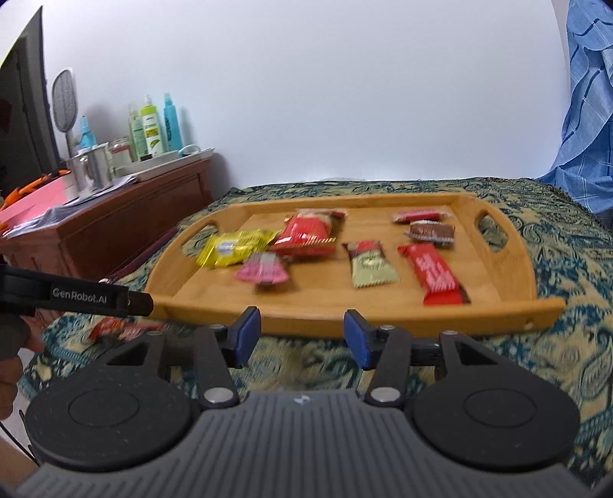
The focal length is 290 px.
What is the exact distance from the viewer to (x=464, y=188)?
0.49 metres

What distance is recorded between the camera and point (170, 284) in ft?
0.88

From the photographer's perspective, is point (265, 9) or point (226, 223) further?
point (265, 9)

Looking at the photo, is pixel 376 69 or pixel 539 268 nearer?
pixel 539 268

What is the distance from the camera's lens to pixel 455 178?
0.63 metres

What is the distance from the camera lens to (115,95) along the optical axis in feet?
2.47

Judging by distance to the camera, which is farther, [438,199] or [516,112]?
[516,112]

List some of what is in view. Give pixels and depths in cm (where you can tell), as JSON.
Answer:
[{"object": "pink snack", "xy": [263, 272], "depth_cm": 23.7}, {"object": "wooden tray", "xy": [510, 307], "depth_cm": 15.2}, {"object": "brown wrapper", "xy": [431, 232], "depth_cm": 26.8}, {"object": "small pink-red packet", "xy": [420, 217], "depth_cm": 32.0}, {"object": "patterned bedspread", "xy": [567, 245]}, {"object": "long red bar", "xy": [435, 274], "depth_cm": 20.5}]

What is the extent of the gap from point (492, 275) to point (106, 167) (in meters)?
0.66

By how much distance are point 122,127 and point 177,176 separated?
51.1 centimetres

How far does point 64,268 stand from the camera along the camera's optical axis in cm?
35.3

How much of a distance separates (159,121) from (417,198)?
0.72m

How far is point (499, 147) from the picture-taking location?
56.4 cm

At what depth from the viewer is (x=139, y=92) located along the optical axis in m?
0.73

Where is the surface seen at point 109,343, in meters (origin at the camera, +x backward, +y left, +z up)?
(-0.211, 0.182, -0.092)

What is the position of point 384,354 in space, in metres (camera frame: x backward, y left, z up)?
(-0.078, -0.024, -0.032)

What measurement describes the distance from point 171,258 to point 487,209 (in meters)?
0.35

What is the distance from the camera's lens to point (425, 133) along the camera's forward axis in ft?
1.99
